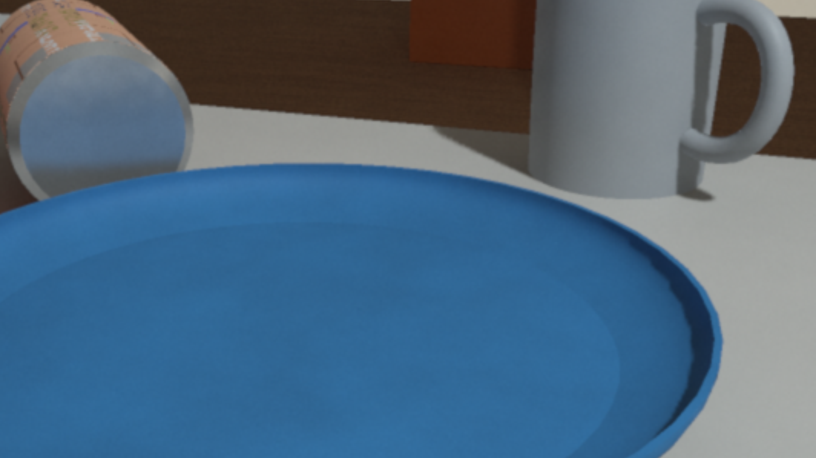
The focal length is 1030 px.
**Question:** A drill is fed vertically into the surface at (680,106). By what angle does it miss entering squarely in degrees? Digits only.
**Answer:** 89

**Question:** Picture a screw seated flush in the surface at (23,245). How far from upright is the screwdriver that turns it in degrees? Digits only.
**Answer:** 30

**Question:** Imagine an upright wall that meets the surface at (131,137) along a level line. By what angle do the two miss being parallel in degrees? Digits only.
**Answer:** 0

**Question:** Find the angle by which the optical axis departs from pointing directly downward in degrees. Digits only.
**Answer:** 69

